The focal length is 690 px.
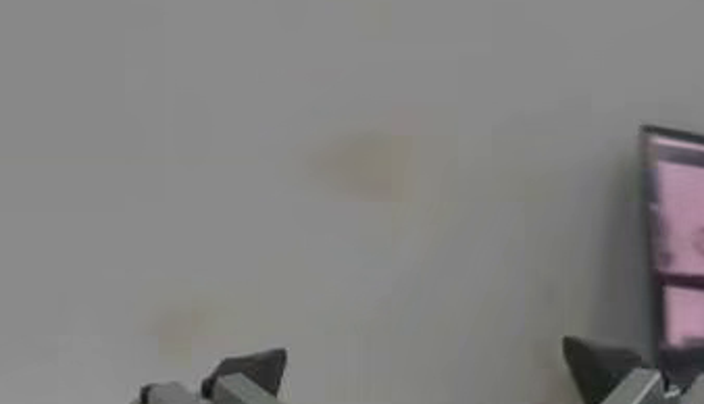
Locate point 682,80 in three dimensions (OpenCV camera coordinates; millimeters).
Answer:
(373, -137, 747)

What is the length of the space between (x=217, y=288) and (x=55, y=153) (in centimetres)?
19.6

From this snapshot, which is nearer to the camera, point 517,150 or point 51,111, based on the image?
point 51,111

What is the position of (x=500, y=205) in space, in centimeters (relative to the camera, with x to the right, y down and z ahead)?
(15.8, 0.3, 71.6)

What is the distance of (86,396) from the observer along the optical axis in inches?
25.76

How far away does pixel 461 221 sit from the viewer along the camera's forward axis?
2.330ft

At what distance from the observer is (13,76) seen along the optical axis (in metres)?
0.655

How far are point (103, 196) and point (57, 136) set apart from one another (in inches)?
2.74

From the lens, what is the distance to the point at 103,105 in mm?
663

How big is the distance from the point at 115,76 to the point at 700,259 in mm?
601

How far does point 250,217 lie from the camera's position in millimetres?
680

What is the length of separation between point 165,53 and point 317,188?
195 mm

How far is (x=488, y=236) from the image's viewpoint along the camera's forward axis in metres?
0.714

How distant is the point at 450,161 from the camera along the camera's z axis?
0.710 meters

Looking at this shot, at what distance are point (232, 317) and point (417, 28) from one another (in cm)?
34.6

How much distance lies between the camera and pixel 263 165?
68.2cm

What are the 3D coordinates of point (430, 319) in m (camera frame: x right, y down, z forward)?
(0.081, 0.121, 0.704)

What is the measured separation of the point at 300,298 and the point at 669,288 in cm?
36.1

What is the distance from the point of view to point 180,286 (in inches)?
26.34

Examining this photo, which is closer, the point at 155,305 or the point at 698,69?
the point at 155,305
